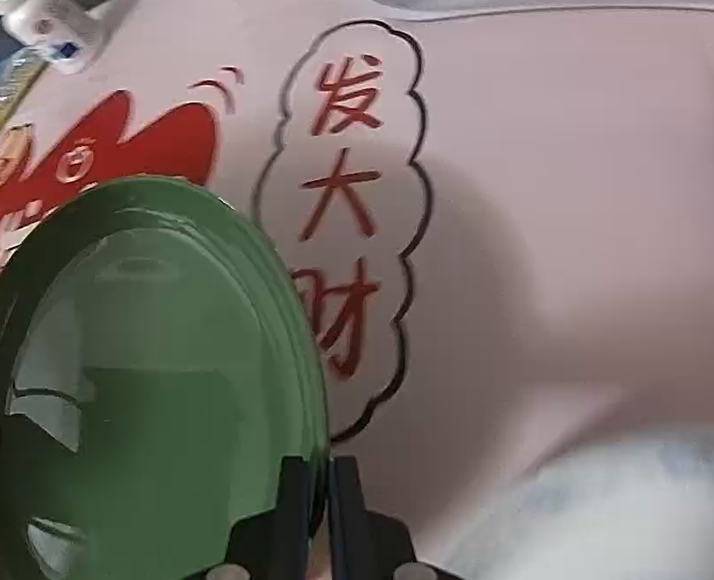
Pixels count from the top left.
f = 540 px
- Let me know the depth of the spot at column 201, row 18. (Unit: centimeters)
- From the look of it, the spot at column 201, row 18 is 33.6 centimetres from the camera.
- Camera-to-spot at column 475, row 450 range? (Unit: centimeters)
- The camera is separated from the spot at column 475, row 450 by 18.5 centimetres.
- distance camera the spot at column 680, row 62
(Unit: centimeters)
- From the viewpoint of this photo, the spot at column 680, row 62 is 20.2 centimetres away.
- please estimate depth for the spot at column 234, row 508
(Unit: centimeters)
- The range from the camera to the spot at column 234, row 508 is 13.4 centimetres.
